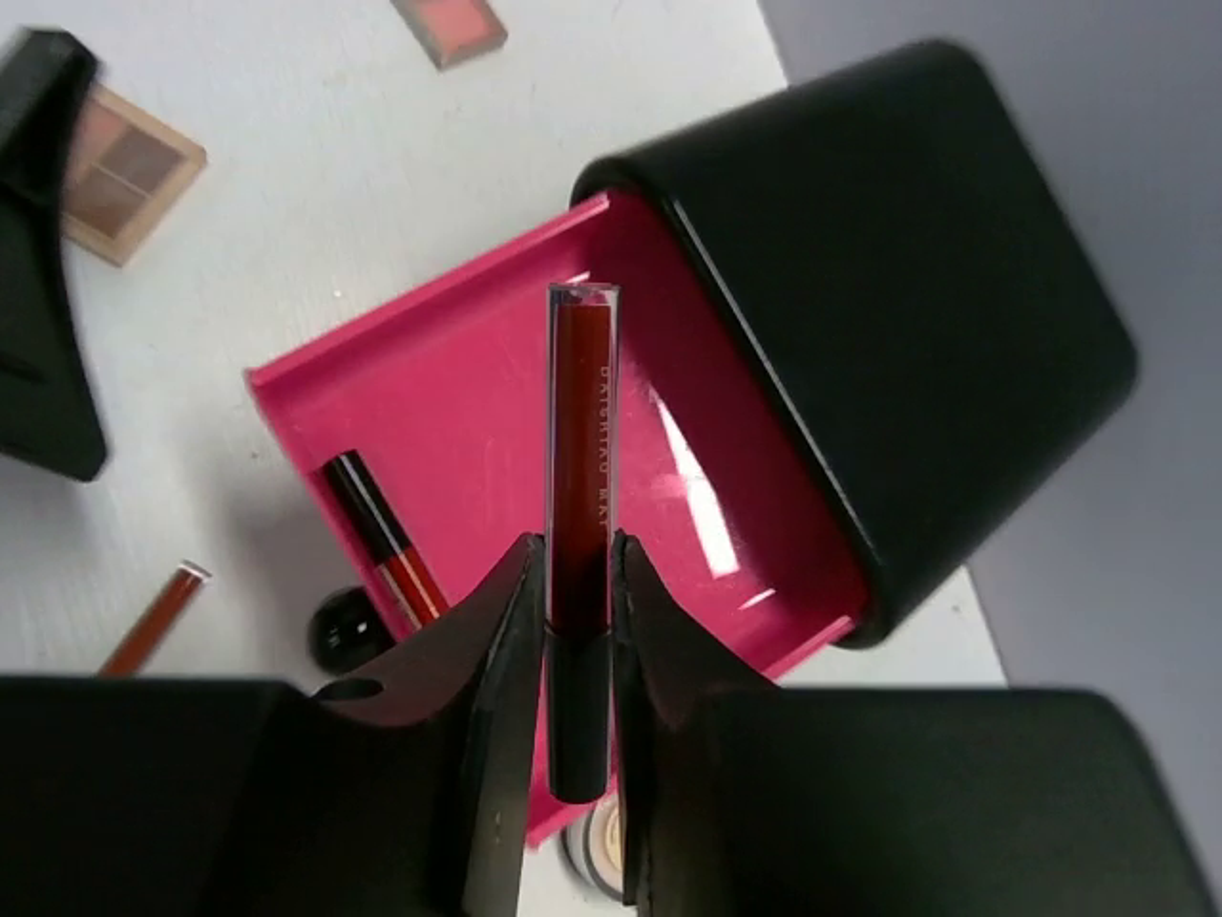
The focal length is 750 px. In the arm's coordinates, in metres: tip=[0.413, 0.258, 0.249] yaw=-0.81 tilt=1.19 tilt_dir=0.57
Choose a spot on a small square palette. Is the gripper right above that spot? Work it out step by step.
Small square palette: pixel (134, 163)
Going straight down, the gripper lands at: (384, 616)
Offset right in the image ≈ -0.131 m
Offset up in the image ≈ 0.198 m
Image right, in the arm's axes = (cos(yaw), sin(yaw)) = (cos(-0.81), sin(-0.81)) = (0.689, -0.724)
Image up, in the arm's axes = (-sin(yaw), cos(yaw)) = (0.724, 0.689)
Move = offset right * image right + offset up * image up = -0.131 * (0.689, -0.724) + 0.198 * (0.724, 0.689) = (0.053, 0.231) m
Goal = tip + move = (0.413, 0.258) + (0.053, 0.231) = (0.466, 0.489) m
Length of the move = sqrt(0.053^2 + 0.231^2) = 0.237 m
Lined up (within 0.02 m)? 0.237 >= 0.02, so no
